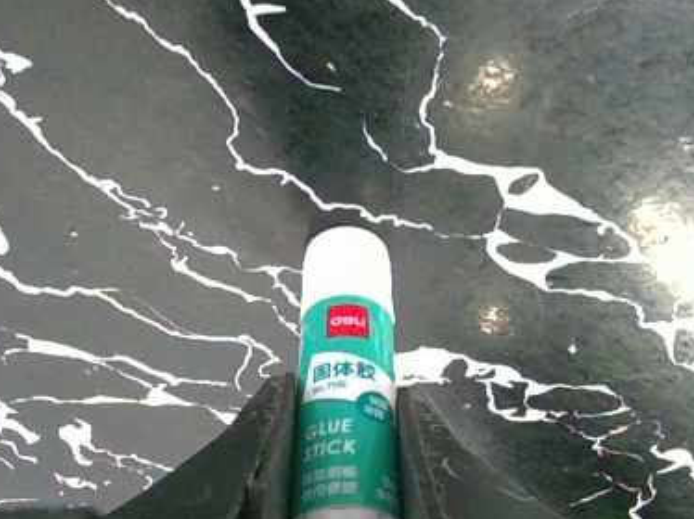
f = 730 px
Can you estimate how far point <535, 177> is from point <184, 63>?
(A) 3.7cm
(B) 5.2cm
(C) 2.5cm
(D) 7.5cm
D
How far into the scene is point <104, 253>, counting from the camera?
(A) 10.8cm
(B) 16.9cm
B
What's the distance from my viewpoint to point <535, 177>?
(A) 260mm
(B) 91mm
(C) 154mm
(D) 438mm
C
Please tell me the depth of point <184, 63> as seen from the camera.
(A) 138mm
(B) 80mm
A
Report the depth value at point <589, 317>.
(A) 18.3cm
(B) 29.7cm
A
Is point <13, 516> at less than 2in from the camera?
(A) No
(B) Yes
B
